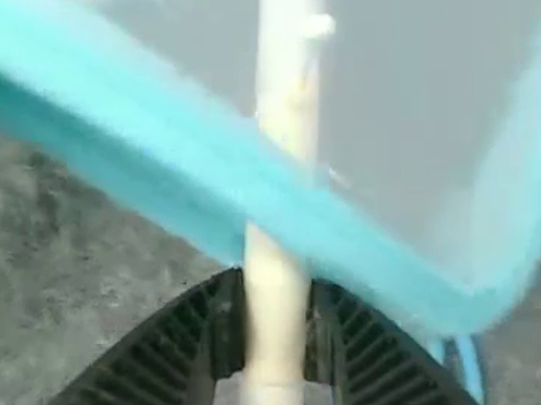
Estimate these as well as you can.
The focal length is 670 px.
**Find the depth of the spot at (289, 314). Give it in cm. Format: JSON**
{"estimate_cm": 13.4}

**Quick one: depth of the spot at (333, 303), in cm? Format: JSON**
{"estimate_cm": 12.8}

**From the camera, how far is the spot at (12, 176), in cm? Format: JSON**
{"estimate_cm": 23.0}

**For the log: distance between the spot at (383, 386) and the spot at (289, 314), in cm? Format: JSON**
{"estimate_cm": 3.5}

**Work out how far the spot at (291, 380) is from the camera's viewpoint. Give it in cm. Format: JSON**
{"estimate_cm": 13.6}

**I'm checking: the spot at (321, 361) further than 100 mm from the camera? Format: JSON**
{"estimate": true}

